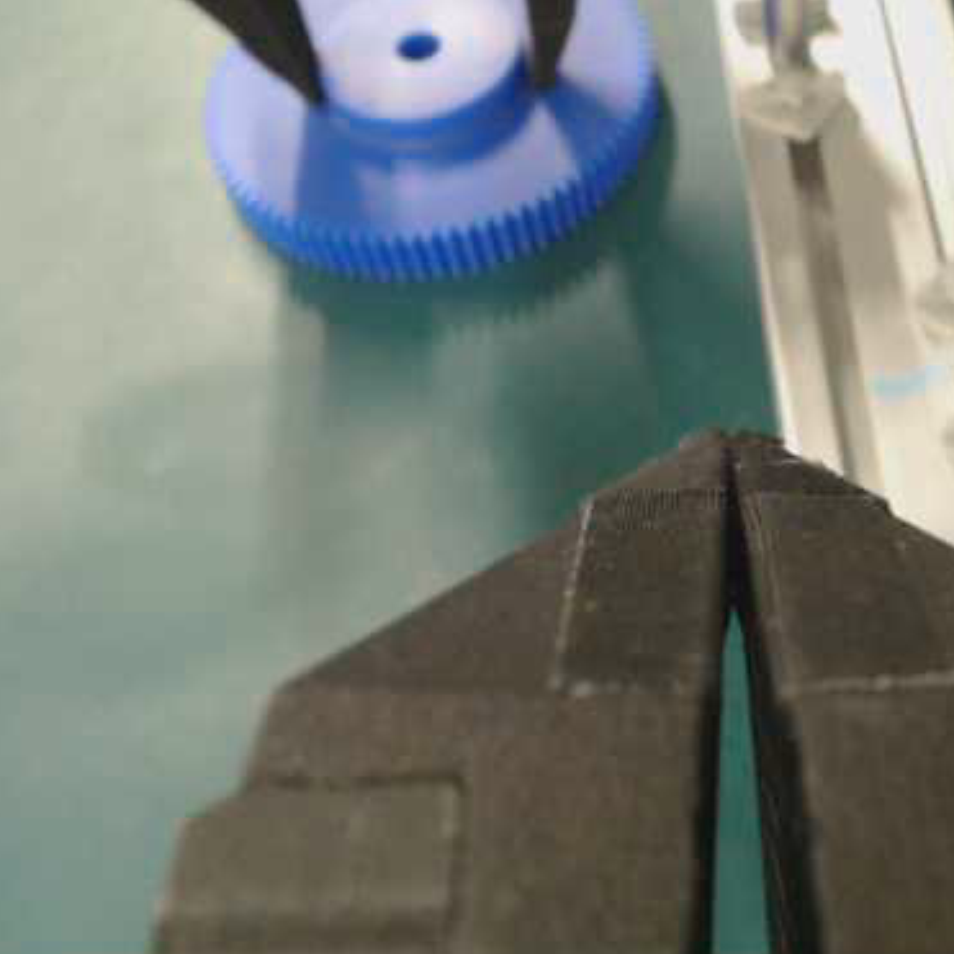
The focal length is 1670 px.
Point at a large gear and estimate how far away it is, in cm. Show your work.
Position in the image: (438, 168)
Edge pixels: (223, 178), (650, 36)
Size in the image = sqrt((650 - 223)^2 + (178 - 36)^2) = 450 px
Physical size: about 12.8 cm
Distance from the camera = focal length * physical size / size in the image = 1670 * 12.8 / 450 = 47.5 cm
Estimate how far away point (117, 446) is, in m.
0.434
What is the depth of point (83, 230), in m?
0.484
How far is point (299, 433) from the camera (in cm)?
43.0
